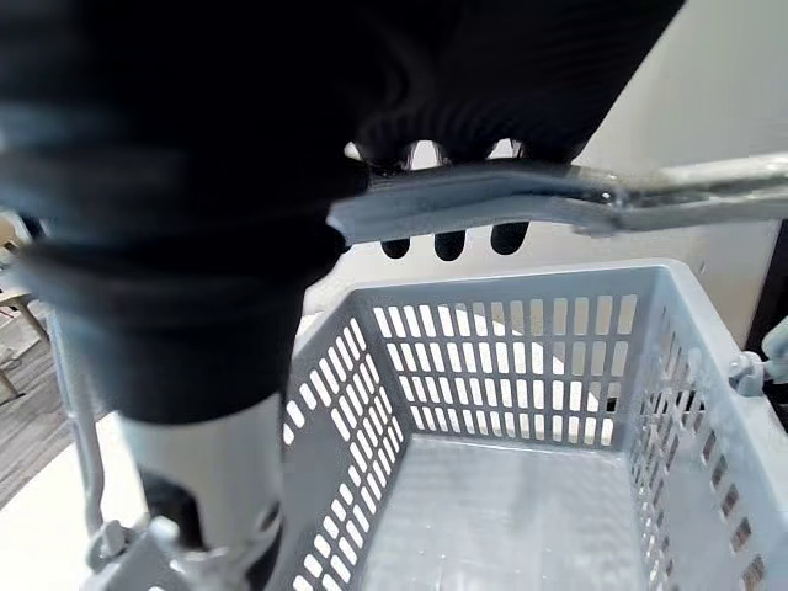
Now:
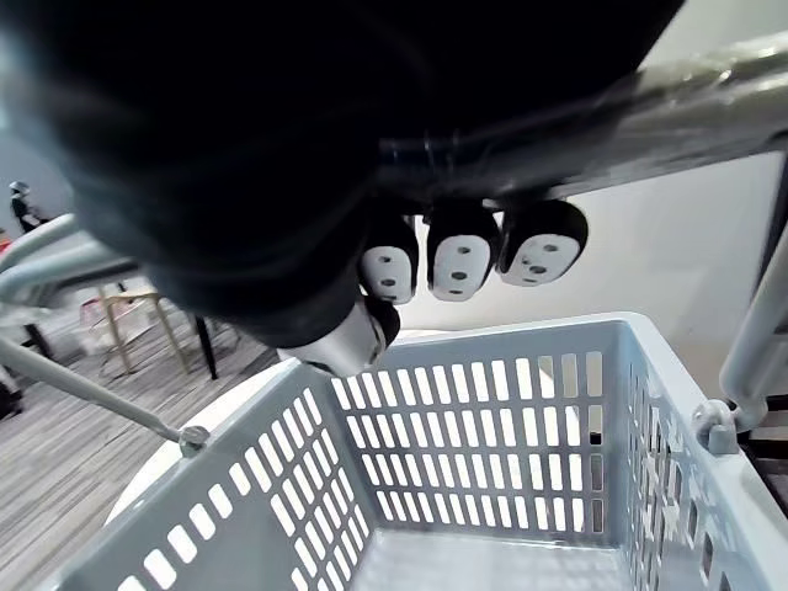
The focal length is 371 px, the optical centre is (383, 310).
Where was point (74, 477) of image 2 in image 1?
out of view
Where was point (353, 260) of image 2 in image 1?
moved
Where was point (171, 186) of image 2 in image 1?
on the gripper
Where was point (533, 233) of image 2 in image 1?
moved
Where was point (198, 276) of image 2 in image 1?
on the gripper
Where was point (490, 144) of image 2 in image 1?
moved
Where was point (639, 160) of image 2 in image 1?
moved
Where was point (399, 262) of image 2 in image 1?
moved
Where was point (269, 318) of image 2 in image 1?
on the gripper
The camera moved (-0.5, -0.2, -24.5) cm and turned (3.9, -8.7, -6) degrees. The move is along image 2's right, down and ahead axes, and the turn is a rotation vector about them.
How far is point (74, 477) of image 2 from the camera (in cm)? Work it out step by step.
Same point in image 1: out of view, so can't triangulate
Depth ≈ 159.6 cm
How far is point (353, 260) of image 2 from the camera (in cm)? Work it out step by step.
Same point in image 1: it moved, so can't triangulate
Depth ≈ 7.4 cm
